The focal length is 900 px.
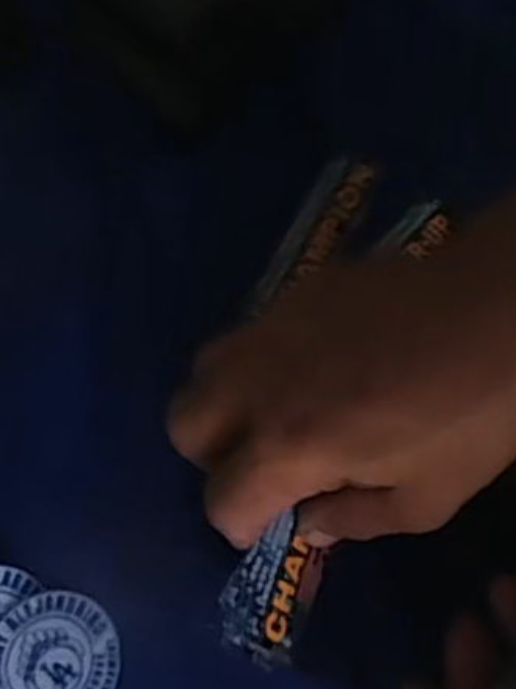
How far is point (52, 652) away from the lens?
1.092 feet

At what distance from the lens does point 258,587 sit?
318mm

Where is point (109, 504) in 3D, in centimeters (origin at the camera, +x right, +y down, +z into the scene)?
(-5.7, 6.0, 36.0)

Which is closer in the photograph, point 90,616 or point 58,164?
point 90,616

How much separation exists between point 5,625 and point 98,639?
32 millimetres

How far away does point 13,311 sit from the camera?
37.6 centimetres

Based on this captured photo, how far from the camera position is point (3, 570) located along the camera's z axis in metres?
0.342

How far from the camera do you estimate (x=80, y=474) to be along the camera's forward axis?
360 mm

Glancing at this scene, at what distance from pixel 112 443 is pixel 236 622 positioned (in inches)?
3.56

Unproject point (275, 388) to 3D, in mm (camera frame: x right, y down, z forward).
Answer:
(5, 12, 276)

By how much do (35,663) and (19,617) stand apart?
0.054 ft

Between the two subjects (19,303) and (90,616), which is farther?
(19,303)

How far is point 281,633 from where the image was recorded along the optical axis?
1.055ft

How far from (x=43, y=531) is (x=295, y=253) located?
5.66 inches

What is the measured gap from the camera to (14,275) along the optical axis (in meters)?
0.379

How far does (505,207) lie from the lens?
30.3 cm

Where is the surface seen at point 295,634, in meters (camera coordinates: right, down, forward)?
(0.014, 0.098, 0.323)

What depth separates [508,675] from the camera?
0.974ft
